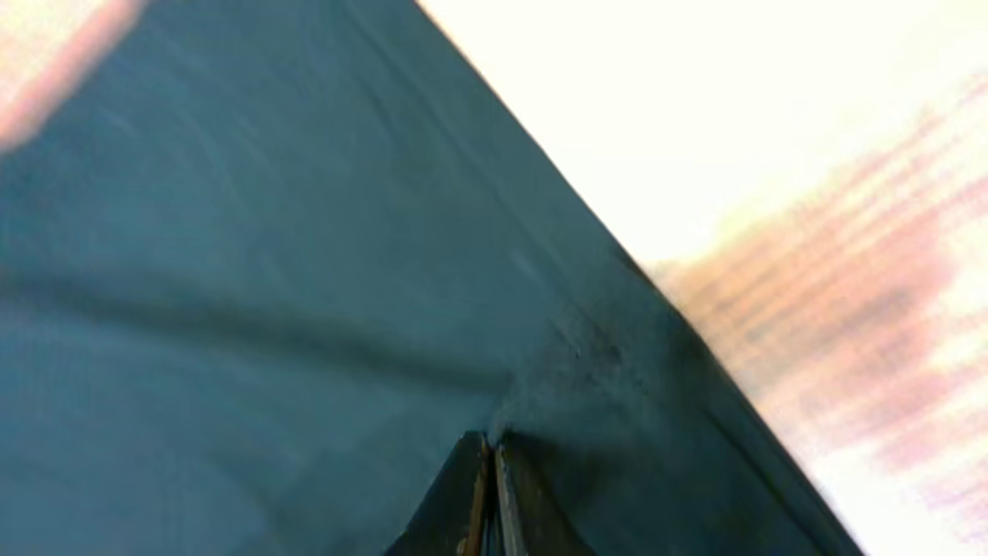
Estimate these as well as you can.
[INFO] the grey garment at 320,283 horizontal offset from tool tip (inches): left by 2.2
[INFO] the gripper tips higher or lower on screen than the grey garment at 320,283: lower
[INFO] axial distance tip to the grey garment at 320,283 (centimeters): 7.9
